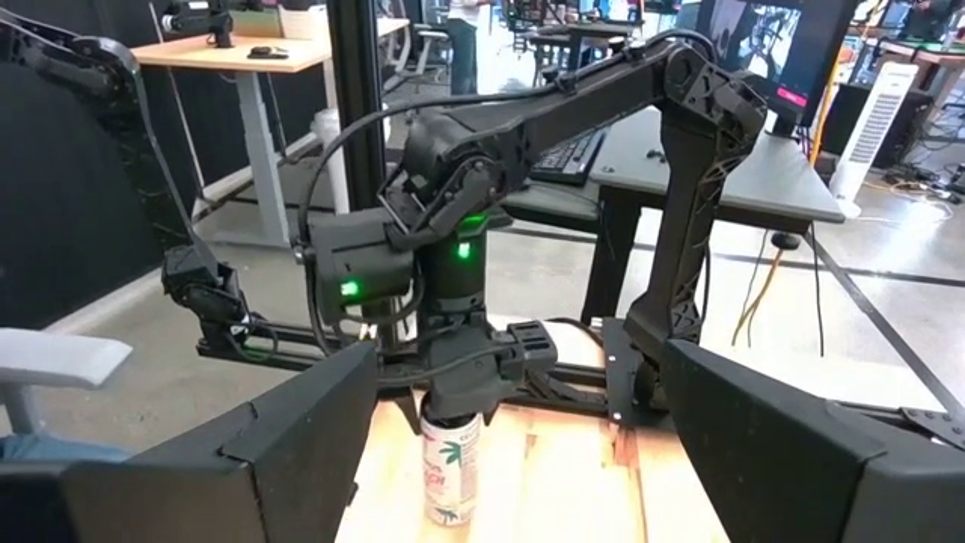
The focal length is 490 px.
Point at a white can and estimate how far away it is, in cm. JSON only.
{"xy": [450, 471], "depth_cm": 45.4}
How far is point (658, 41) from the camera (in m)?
0.364
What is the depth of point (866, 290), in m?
2.435
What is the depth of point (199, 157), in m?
2.850
